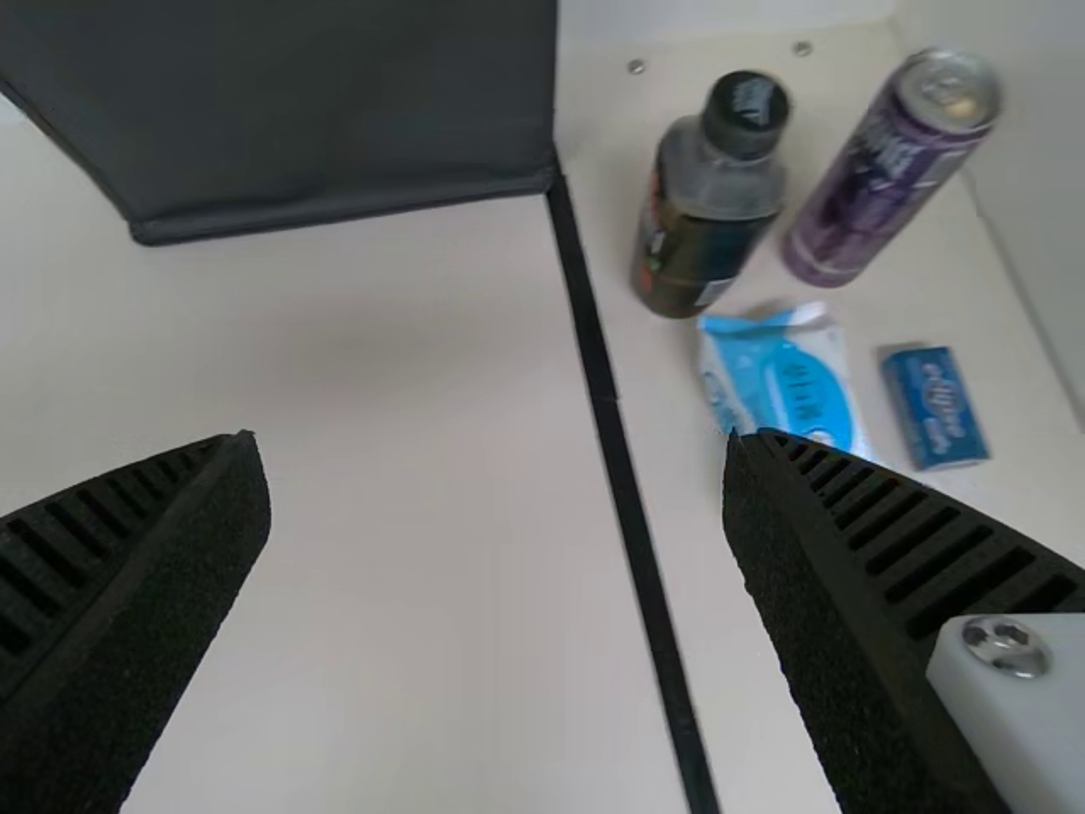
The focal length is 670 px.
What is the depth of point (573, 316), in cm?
45.4
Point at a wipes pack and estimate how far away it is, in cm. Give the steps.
Location: (773, 372)
Opposite edges: (707, 397), (847, 380)
Size in the image = √((847 - 707)² + (397 - 380)²) = 141 px
True size ≈ 8.3 cm
Depth = focal length · true size / size in the image = 670 · 8.3 / 141 = 39.4 cm
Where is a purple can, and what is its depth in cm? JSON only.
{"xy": [933, 114], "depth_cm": 32.9}
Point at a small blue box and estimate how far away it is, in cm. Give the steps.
Location: (943, 436)
Opposite edges: (914, 350), (953, 464)
Size in the image = √((953 - 914)² + (464 - 350)²) = 120 px
True size ≈ 7.7 cm
Depth = focal length · true size / size in the image = 670 · 7.7 / 120 = 43.0 cm
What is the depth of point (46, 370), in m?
0.427
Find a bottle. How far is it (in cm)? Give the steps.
Location: (714, 202)
Opposite edges: (652, 179), (779, 211)
Size in the image = √((779 - 652)² + (211 - 179)²) = 131 px
True size ≈ 6.9 cm
Depth = focal length · true size / size in the image = 670 · 6.9 / 131 = 35.3 cm
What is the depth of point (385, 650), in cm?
37.8
